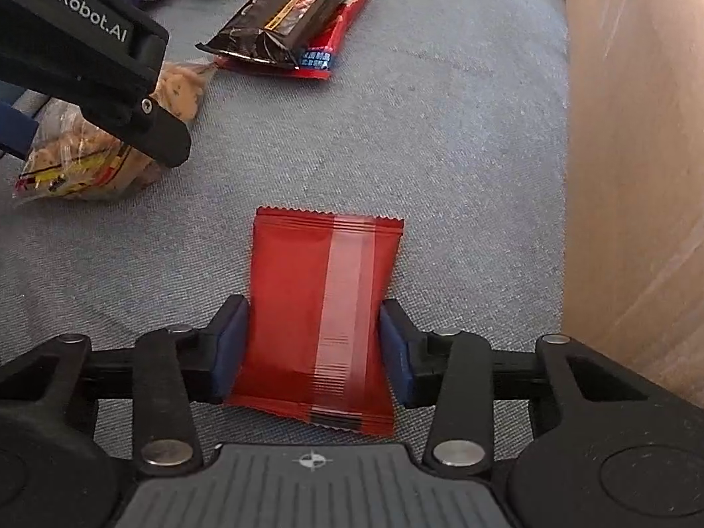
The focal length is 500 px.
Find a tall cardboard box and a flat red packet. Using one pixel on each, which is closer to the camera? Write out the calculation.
Tall cardboard box: pixel (670, 79), depth ≈ 10.4 cm
Flat red packet: pixel (319, 291), depth ≈ 14.1 cm
Compare the depths: 10.4 < 14.1
Answer: tall cardboard box
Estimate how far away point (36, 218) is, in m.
0.211
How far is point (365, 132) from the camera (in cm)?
23.1
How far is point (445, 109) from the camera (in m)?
0.238
